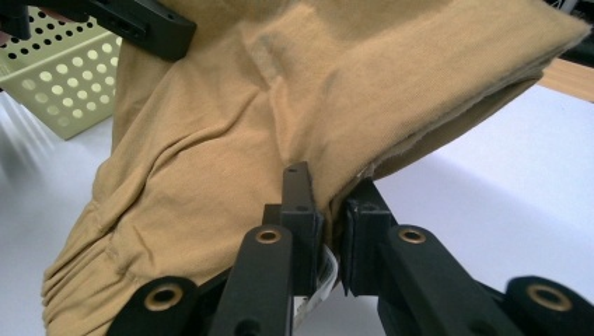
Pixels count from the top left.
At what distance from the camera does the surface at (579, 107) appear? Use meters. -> 0.292 m
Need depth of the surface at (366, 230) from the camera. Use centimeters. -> 7.7 cm
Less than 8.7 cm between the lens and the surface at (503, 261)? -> no
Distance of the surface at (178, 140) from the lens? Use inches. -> 5.3 in
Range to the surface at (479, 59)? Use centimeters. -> 7.8 cm
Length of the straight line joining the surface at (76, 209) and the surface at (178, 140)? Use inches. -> 8.0 in
